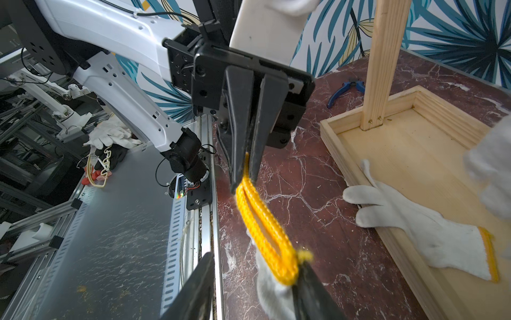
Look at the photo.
Query: need to line the fingers up with the tray at <400, 155>, which way, left or right?
Result: Right.
Query: How far would the fingers have to move in a straight line to touch the spare glove at <420, 224> (meters)?
Result: 0.34 meters.
Query: At what distance from the camera does the tray at <400, 155> appear (meters)?
Result: 0.38 meters.
